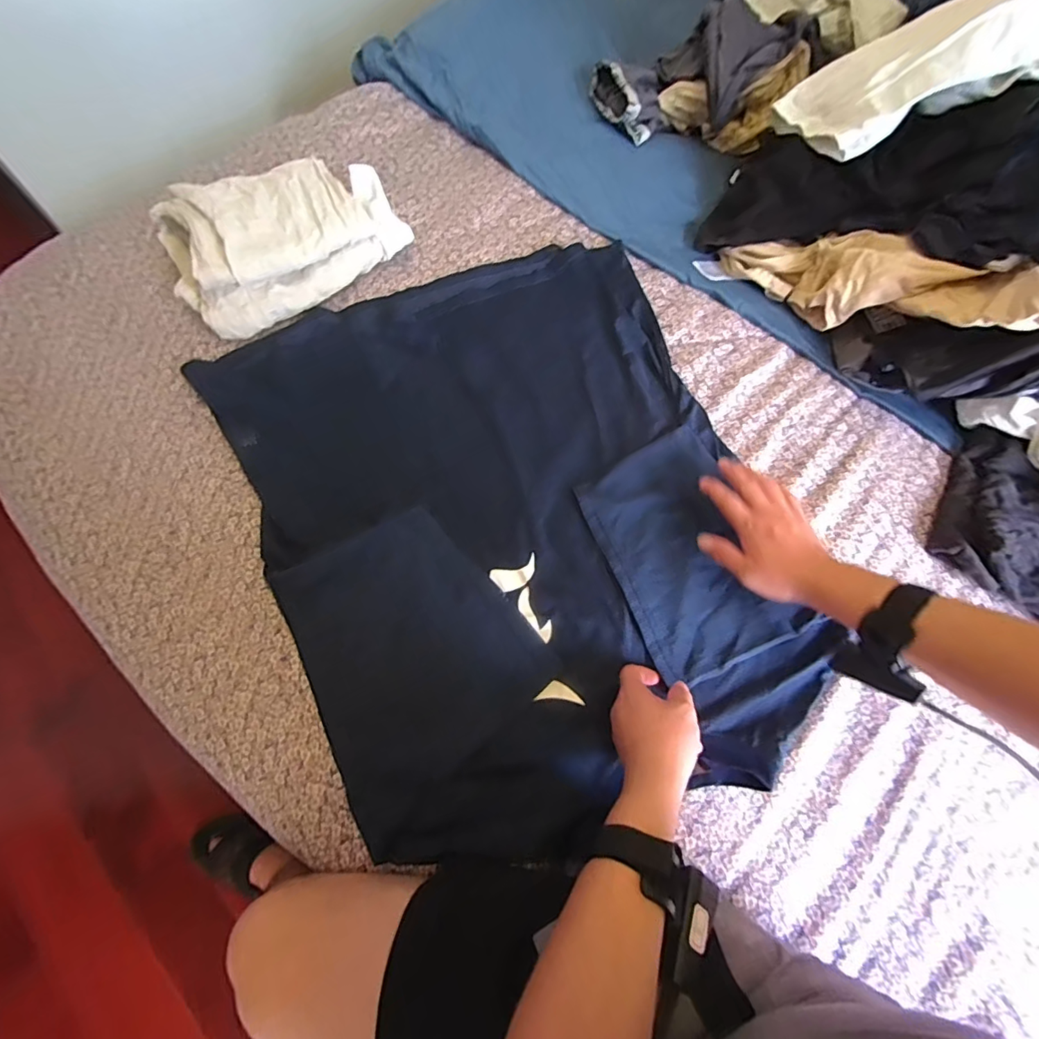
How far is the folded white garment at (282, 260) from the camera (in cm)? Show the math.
Edges: (174, 292), (383, 186)
Actual size ≈ 30.7 cm
Size in pixels = √((383 - 174)² + (292 - 186)²) = 234 px
Focal length ≈ 490 px
Distance from the camera = focal length · actual size / size in pixels = 490 · 30.7 / 234 = 64.3 cm
